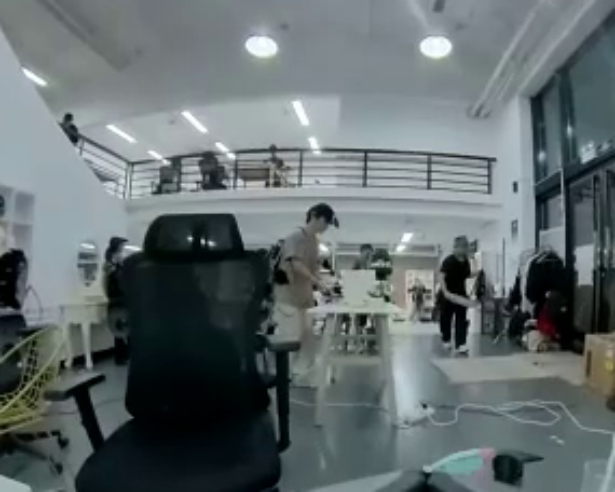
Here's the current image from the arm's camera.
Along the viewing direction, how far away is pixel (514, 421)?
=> About 1.571 metres.
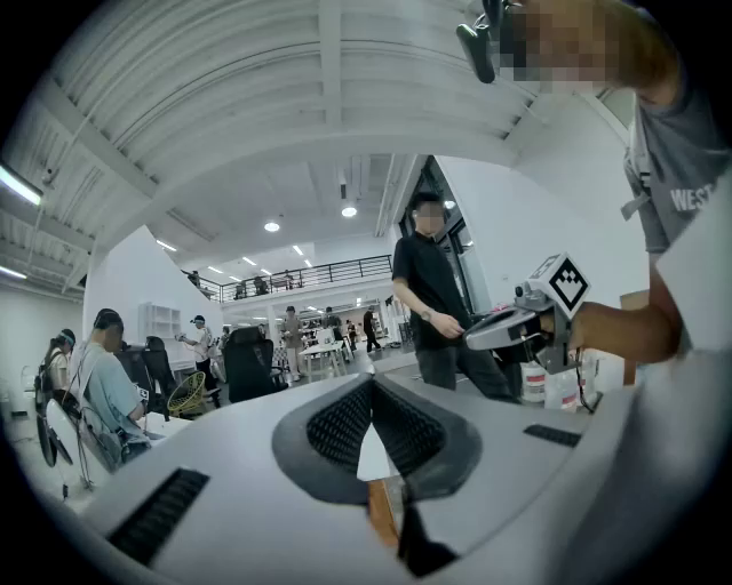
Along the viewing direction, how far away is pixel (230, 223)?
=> About 5.276 metres.
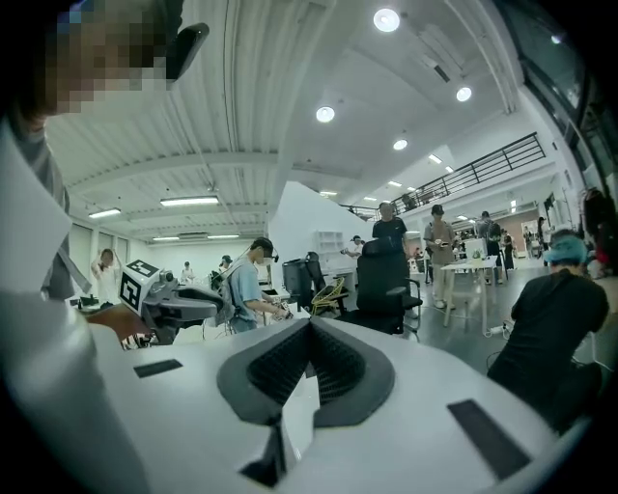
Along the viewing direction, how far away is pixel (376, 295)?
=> About 1.242 metres.
